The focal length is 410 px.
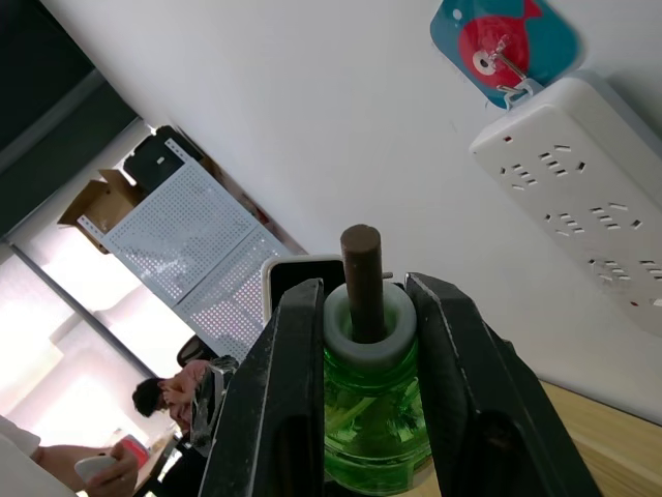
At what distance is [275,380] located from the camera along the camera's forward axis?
0.210ft

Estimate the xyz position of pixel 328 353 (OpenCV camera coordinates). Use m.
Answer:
(0.000, 0.022, 0.086)

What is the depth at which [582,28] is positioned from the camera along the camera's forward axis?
0.586 feet

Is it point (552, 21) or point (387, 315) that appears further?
point (552, 21)

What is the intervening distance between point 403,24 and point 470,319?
9.60 inches

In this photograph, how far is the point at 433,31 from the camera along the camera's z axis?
0.242 m

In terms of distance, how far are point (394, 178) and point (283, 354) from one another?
41.6 centimetres

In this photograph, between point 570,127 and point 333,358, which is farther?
point 570,127

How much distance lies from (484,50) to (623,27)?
69 millimetres

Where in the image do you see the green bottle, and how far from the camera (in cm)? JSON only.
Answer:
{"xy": [374, 408], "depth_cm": 9.2}

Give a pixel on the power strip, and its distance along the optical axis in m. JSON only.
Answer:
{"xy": [579, 185], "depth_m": 0.207}

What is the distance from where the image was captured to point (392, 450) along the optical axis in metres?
0.096

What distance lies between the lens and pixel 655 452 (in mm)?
412

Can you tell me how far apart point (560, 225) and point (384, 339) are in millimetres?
208

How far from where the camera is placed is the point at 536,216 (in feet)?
0.842

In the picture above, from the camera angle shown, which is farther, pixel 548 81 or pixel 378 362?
pixel 548 81

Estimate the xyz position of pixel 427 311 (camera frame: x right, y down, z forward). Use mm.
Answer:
(20, 12, 82)

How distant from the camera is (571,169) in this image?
203 mm

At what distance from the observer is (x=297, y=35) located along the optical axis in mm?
377
